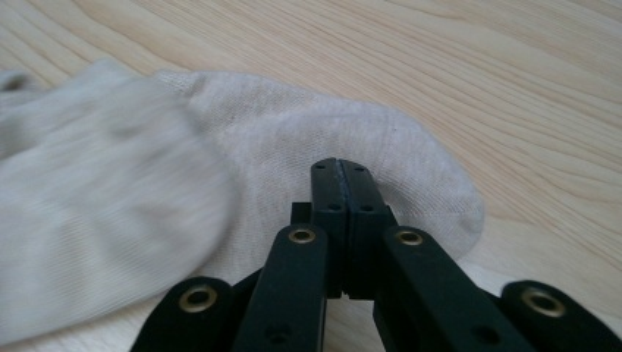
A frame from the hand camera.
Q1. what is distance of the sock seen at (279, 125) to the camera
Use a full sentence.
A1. Looking through the camera, the sock seen at (279, 125) is about 0.108m away.

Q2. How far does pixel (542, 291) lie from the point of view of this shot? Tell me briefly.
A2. In this image, the depth of pixel (542, 291) is roughly 0.057m.

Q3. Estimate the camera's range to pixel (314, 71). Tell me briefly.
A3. Pixel (314, 71) lies at roughly 0.142m from the camera.

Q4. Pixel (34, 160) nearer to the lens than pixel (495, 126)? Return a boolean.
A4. true

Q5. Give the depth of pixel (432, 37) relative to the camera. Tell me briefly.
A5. The scene depth at pixel (432, 37) is 0.160m.

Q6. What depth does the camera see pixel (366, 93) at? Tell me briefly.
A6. In this image, the depth of pixel (366, 93) is roughly 0.139m.

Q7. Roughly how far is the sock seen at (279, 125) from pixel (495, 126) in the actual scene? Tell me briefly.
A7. From the sock seen at (279, 125) to pixel (495, 126) it is 0.095m.

